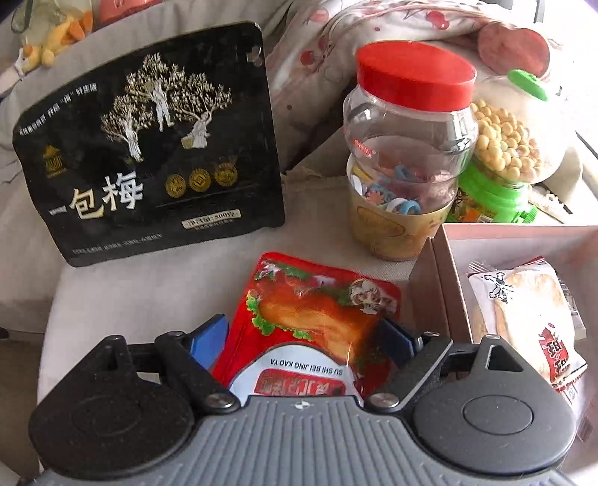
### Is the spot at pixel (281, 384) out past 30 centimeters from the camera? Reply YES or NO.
NO.

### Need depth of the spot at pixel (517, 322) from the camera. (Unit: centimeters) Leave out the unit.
12.5

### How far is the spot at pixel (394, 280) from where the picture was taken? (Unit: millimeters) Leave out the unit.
203

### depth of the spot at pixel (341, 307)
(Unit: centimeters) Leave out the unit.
15.1

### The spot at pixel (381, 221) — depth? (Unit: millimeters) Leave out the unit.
179

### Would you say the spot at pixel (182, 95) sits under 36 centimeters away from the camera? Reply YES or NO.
YES.

